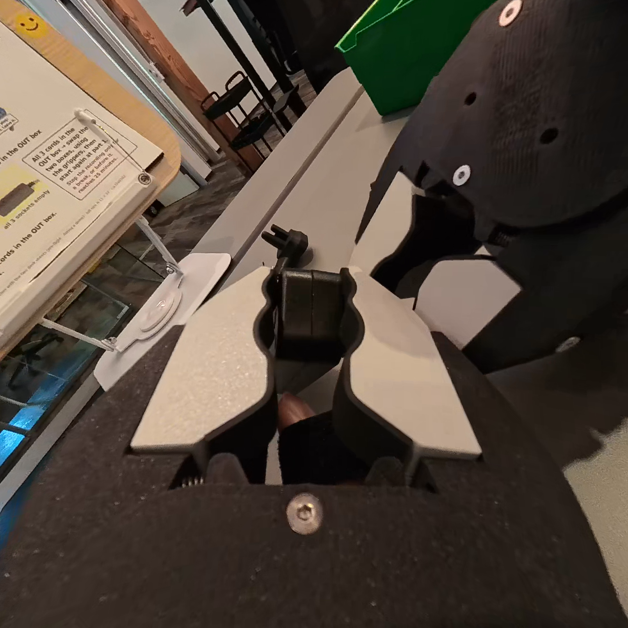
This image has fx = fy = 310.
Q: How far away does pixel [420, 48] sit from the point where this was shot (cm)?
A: 32 cm
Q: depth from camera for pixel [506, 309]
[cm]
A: 9 cm
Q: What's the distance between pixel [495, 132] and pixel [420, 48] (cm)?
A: 34 cm
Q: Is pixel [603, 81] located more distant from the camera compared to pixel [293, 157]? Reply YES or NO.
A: NO
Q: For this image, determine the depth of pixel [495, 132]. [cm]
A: 8 cm
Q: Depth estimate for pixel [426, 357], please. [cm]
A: 9 cm
